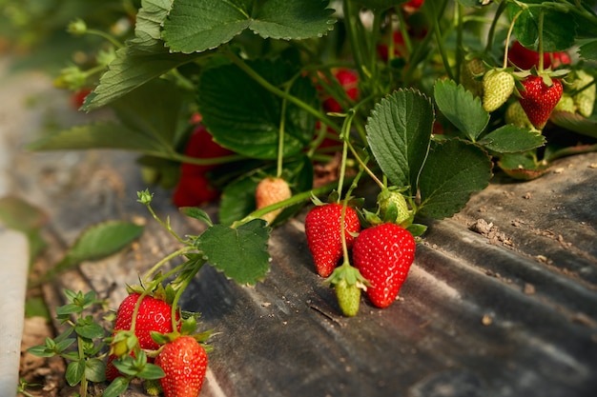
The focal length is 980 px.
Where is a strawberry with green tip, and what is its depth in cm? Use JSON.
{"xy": [383, 260], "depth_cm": 45.1}
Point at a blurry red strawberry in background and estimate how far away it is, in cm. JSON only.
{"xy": [196, 173], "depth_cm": 66.2}
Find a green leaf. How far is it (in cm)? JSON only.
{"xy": [98, 139], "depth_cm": 62.9}
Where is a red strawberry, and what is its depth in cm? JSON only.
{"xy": [143, 324], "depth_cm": 47.0}
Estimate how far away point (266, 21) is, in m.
0.505
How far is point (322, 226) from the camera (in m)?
0.486
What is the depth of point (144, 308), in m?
0.474
